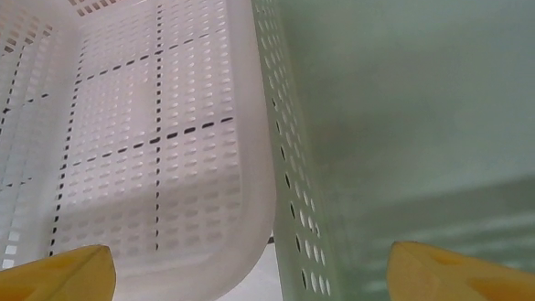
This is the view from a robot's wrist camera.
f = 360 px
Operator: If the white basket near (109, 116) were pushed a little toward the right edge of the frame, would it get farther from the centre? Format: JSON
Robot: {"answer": "no"}
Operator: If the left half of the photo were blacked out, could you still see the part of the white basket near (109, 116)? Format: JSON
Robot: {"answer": "no"}
